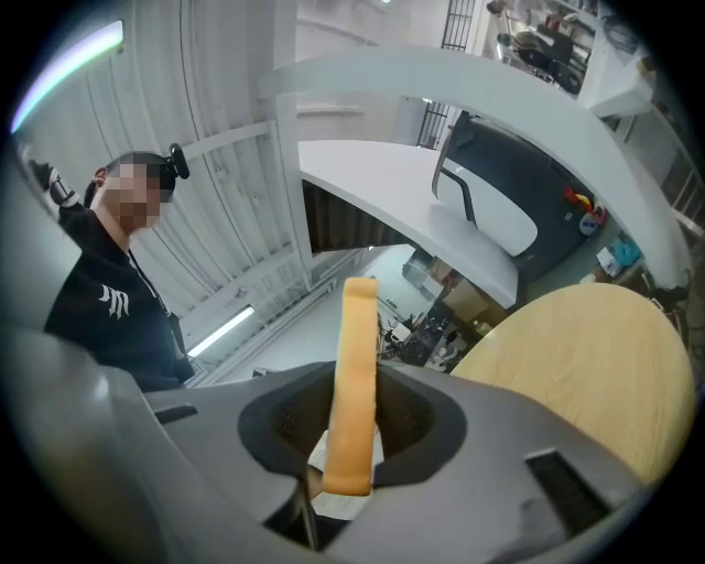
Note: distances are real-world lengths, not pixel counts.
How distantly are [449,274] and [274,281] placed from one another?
2412 mm

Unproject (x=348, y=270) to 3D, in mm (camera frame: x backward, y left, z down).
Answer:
(-3941, 131, -214)

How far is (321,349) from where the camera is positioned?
292.5 centimetres

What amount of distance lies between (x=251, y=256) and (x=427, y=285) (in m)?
2.13

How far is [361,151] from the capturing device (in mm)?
1958

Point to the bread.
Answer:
(355, 387)

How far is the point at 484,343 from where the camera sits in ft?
1.19

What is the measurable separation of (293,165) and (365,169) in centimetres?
71.5

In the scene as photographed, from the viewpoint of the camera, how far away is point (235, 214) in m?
1.42

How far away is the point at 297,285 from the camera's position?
116.59 inches

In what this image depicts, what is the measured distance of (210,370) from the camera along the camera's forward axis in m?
2.11

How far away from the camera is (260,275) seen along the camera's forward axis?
6.711ft

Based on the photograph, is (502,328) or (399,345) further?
(399,345)

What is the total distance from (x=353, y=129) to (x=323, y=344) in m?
4.98

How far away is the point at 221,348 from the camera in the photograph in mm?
2364

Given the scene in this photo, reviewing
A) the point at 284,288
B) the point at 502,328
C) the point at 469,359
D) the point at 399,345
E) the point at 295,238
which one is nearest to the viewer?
the point at 502,328

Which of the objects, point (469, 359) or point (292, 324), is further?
point (292, 324)

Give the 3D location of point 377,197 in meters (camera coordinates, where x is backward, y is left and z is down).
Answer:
(-1.173, -0.175, -0.618)
